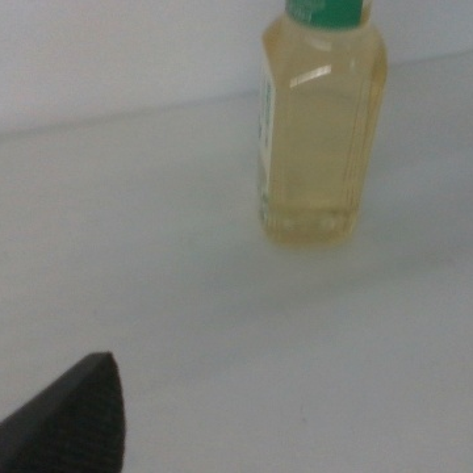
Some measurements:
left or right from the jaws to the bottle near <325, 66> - right
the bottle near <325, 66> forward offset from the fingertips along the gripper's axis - 20.4 cm
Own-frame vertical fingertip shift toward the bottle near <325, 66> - up
